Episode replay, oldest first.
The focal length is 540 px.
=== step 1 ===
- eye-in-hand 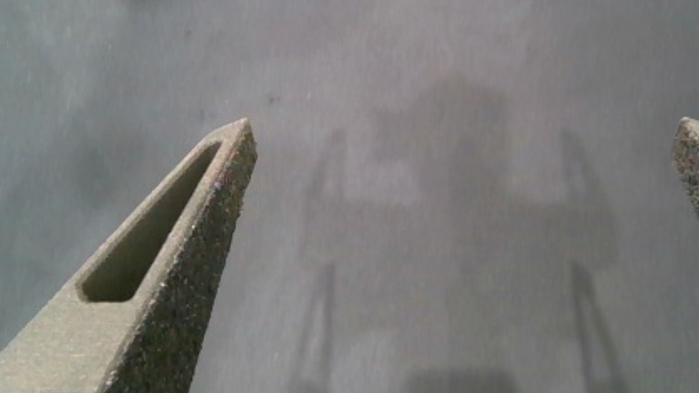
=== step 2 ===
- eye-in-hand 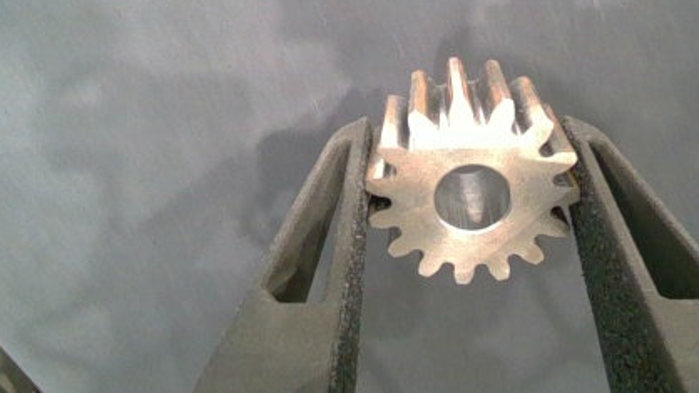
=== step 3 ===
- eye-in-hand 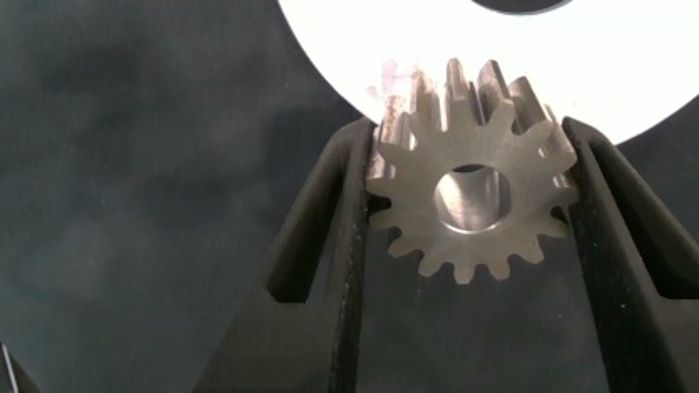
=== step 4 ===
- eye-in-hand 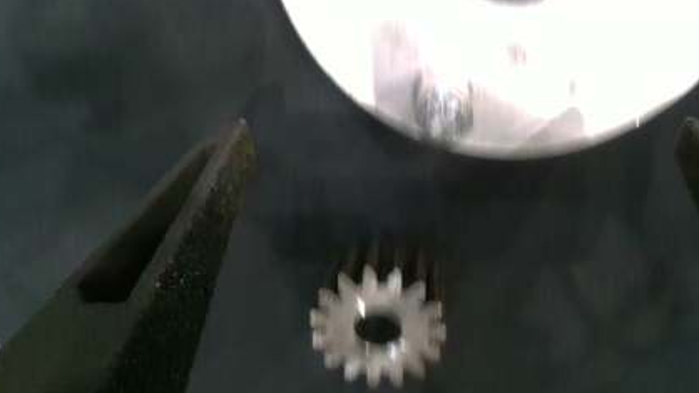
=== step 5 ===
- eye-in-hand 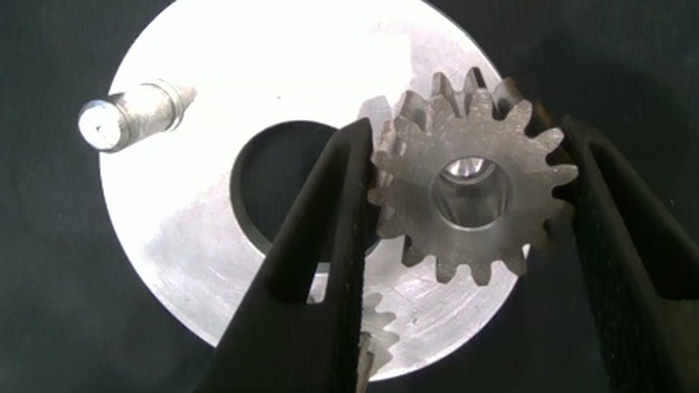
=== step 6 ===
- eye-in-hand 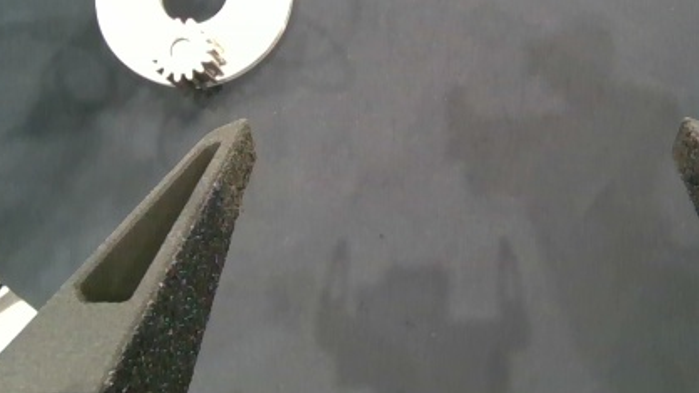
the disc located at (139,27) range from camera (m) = 0.388
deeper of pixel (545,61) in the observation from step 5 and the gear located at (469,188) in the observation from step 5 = pixel (545,61) in the observation from step 5
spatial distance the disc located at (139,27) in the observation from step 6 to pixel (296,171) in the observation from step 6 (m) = 0.150
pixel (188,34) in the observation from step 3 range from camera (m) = 0.163
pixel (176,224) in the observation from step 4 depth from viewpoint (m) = 0.097
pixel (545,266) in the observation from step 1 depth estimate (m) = 0.218
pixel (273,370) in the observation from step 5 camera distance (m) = 0.071
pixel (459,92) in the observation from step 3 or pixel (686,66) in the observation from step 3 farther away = pixel (686,66) in the observation from step 3
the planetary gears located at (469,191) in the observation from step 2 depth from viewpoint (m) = 0.109
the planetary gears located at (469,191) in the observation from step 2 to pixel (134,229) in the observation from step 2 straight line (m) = 0.143
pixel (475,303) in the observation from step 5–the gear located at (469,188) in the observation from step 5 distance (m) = 0.071
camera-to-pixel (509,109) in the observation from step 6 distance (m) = 0.357
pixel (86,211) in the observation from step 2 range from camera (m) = 0.208
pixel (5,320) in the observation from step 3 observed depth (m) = 0.224
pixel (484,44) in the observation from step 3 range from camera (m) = 0.142
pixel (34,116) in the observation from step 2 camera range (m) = 0.197
